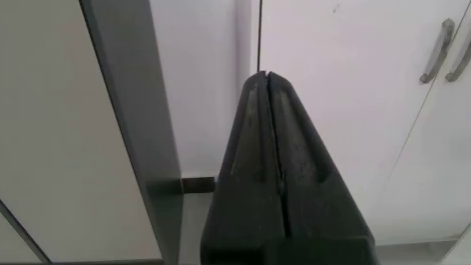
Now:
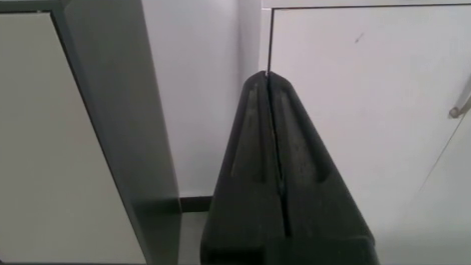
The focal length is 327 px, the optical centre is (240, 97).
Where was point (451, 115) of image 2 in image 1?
[421, 81]
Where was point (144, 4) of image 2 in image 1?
out of view
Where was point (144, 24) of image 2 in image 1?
[149, 9]
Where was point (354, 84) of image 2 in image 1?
[336, 52]
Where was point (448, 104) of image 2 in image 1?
[418, 69]
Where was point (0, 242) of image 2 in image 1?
[18, 208]
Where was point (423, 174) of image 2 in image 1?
[402, 141]
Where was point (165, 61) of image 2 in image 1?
[168, 45]
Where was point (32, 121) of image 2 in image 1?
[54, 86]
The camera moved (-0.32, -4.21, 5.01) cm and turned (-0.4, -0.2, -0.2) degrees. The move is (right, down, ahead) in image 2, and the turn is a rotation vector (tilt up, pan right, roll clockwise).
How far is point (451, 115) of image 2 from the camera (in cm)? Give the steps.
In image 1: (421, 81)
Lens distortion: small
Without the rotation = (421, 81) rotated by (0.4, 0.2, 0.2) degrees = (423, 79)
Parallax in y = 79 - 115 = -36 px
Pixels from centre = 79 - 97 = -18 px
Depth = (focal length * move down - pixels from centre * move ahead) / parallax = (327 * (-4.21) - (-18) * 5.01) / (-36) = (-1376.67 - (-90.18)) / (-36) = -1286.49 / (-36) = 35.7 cm
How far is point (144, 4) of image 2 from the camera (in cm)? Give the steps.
In image 1: out of view, so can't triangulate
Estimated depth: about 52.4 cm
